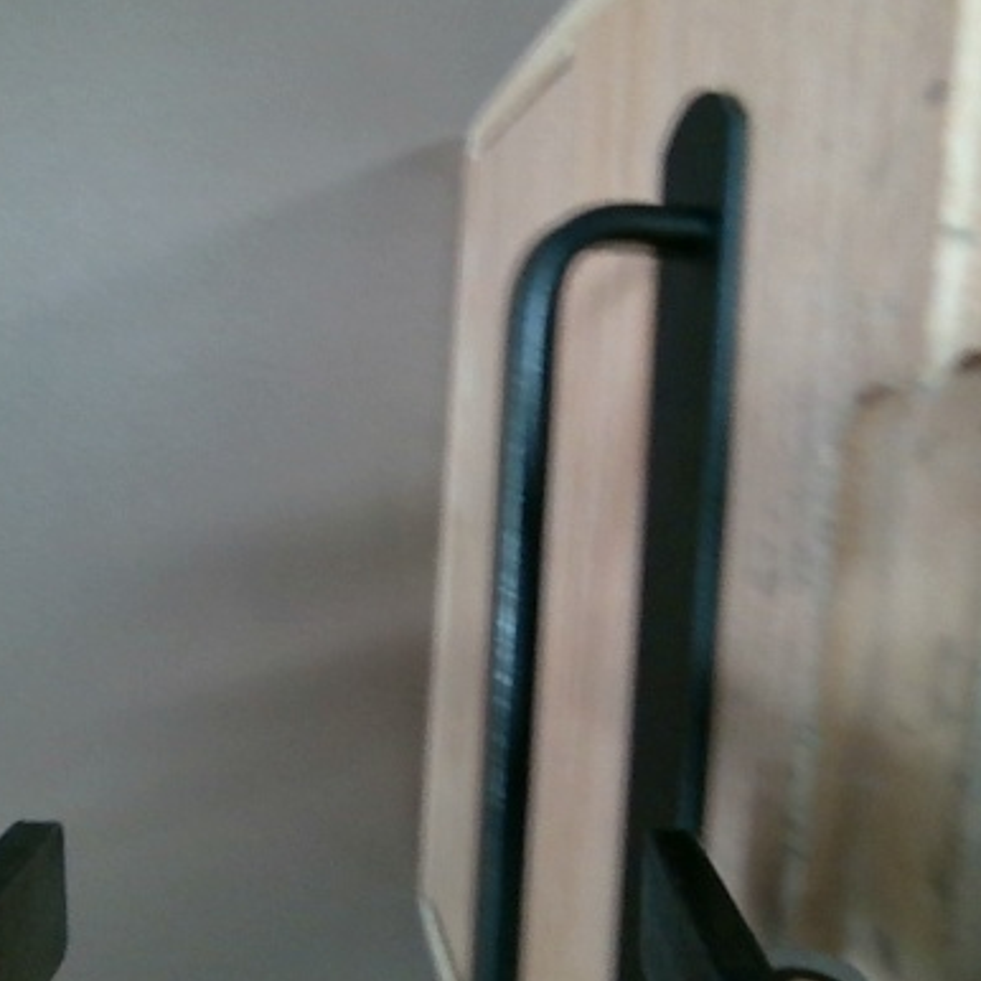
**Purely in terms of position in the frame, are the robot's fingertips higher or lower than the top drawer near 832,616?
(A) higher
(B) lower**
(B) lower

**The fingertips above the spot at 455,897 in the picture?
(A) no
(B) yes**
(B) yes

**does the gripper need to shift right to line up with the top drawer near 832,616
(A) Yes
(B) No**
(A) Yes

